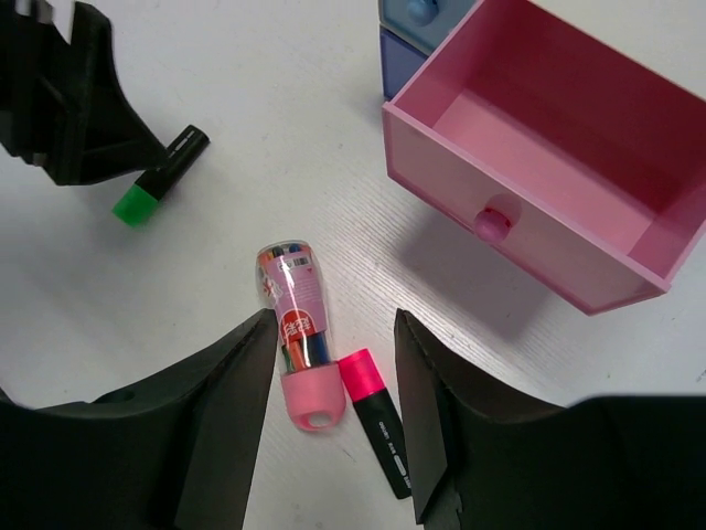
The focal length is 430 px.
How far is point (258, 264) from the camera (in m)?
0.323
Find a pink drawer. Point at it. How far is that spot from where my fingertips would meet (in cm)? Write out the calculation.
Where the fingertips would meet: pixel (335, 319), depth ≈ 14.9 cm
Pink drawer: pixel (530, 260), depth ≈ 24.0 cm
Forward = object depth − fingertip depth = 24.0 − 14.9 = 9.1 cm
Right of the fingertips ≈ 10.5 cm
Down from the fingertips ≈ -2.3 cm
Total distance = √(forward² + right² + down²) = √(9.1² + 10.5² + (-2.3)²) = 14.1 cm
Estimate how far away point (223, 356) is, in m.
0.100
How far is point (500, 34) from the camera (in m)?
0.254
